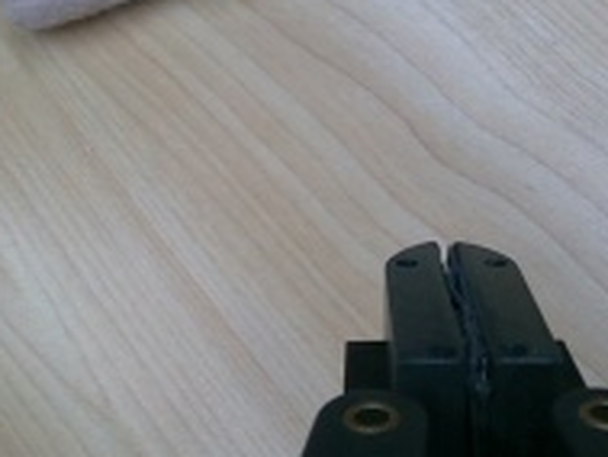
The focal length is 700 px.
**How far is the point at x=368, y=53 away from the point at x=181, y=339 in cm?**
Estimated: 9.2 cm.

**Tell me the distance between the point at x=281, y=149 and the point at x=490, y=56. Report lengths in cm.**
The distance is about 6.2 cm.

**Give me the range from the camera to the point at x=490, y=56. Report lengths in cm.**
It's 18.7 cm away.

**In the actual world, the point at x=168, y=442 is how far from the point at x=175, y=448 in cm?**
It comes to 0.2 cm.

